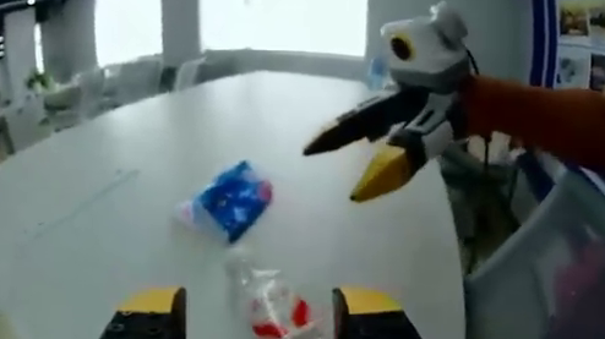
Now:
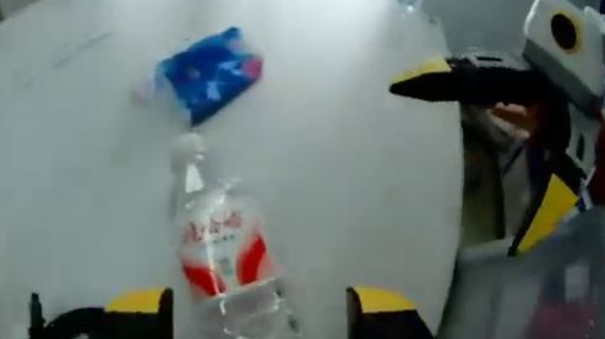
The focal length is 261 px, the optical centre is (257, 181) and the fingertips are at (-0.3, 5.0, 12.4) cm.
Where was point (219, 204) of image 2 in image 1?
[272, 284]
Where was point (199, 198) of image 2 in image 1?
[254, 283]
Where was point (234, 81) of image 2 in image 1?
[254, 205]
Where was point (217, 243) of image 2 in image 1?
[275, 306]
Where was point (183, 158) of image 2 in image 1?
[236, 262]
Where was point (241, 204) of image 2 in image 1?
[287, 283]
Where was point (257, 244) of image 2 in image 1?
[301, 303]
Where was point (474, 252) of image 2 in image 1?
[487, 263]
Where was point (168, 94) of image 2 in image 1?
[207, 220]
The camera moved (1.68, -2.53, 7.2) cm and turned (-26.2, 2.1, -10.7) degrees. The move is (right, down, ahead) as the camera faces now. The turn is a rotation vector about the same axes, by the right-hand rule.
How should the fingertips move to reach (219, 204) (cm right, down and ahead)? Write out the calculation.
Same point in image 1: (272, 284)
Lens distortion: too large to triangulate
Estimated depth ≈ 14.1 cm
Right of the camera = (x - centre x) × depth / focal length = (219 - 257) × 14.1 / 261 = -2.1 cm
Down from the camera = (y - centre y) × depth / focal length = (204 - 181) × 14.1 / 261 = 1.2 cm
Offset = (right, down, depth) - fingertips = (-2.1, 1.2, 14.1) - (-0.3, 5.0, 12.4) = (-1.8, -3.8, 1.7) cm
Between the fingers? no
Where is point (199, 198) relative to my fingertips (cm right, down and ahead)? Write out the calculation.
Same point in image 1: (254, 283)
Lens distortion: too large to triangulate
Estimated depth ≈ 14.3 cm
Right of the camera = (x - centre x) × depth / focal length = (199 - 257) × 14.3 / 261 = -3.2 cm
Down from the camera = (y - centre y) × depth / focal length = (198 - 181) × 14.3 / 261 = 0.9 cm
Offset = (right, down, depth) - fingertips = (-3.2, 0.9, 14.3) - (-0.3, 5.0, 12.4) = (-2.9, -4.1, 1.9) cm
Between the fingers? no
